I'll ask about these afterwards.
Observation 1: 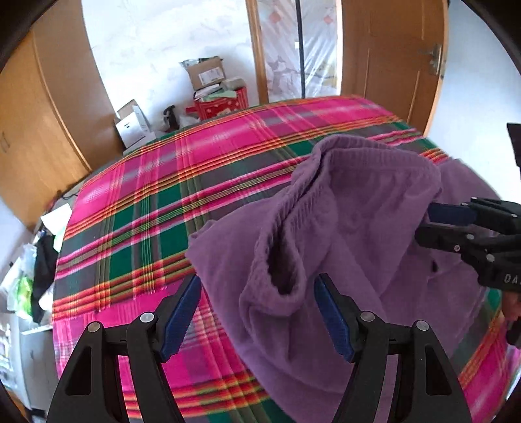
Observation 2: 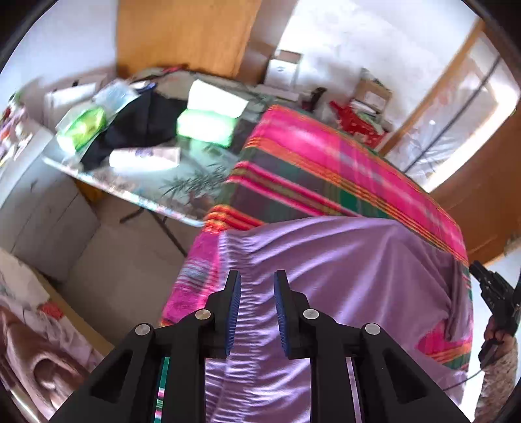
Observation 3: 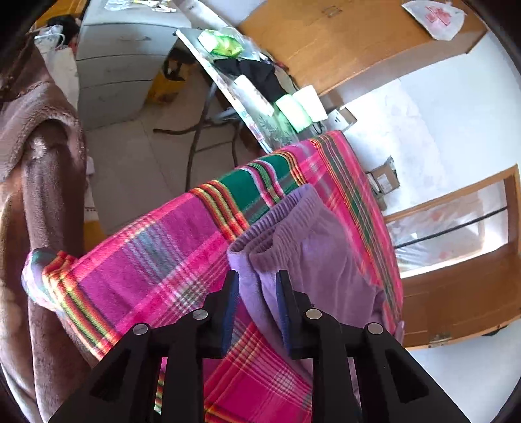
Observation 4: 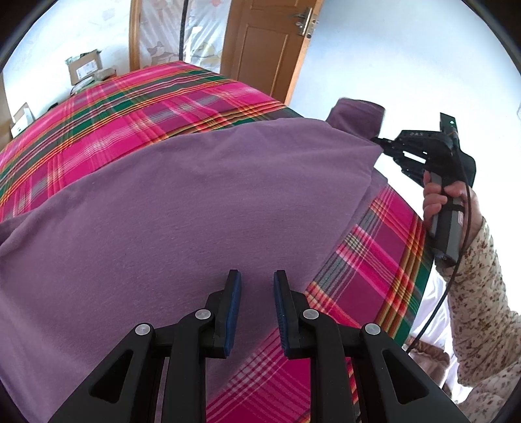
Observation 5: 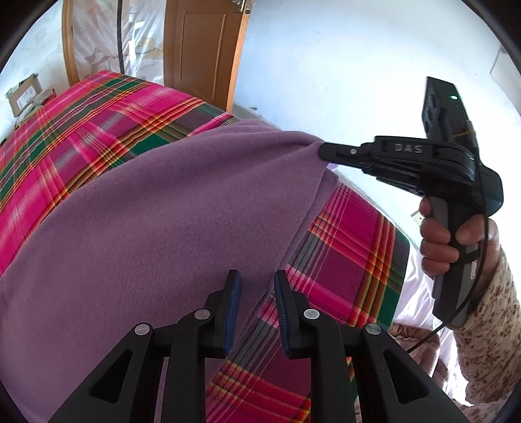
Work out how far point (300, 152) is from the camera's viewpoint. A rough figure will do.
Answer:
0.19 m
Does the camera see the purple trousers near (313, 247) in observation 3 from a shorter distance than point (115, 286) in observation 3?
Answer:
no
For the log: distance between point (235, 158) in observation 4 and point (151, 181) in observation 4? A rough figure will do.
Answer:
0.08 m
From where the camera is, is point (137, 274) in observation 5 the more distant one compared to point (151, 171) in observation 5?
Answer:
no
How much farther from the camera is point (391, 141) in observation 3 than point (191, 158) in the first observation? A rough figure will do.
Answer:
0.88 m
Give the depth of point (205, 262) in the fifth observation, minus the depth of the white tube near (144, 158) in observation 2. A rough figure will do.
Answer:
-0.22 m
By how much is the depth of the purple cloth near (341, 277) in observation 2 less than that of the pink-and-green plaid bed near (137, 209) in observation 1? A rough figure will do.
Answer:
0.04 m
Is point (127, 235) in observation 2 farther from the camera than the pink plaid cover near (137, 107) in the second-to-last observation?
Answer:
yes
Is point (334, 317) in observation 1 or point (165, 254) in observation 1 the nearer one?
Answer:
point (334, 317) in observation 1
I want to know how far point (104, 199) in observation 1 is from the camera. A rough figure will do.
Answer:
0.28 m
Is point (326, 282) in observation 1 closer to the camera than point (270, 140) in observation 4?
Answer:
yes
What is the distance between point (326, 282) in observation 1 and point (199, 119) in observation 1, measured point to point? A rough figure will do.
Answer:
1.17 m
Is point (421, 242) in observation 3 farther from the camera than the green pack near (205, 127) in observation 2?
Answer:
yes
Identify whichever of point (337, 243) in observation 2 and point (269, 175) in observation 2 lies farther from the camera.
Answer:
point (269, 175) in observation 2
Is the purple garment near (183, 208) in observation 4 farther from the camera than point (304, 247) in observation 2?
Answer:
no
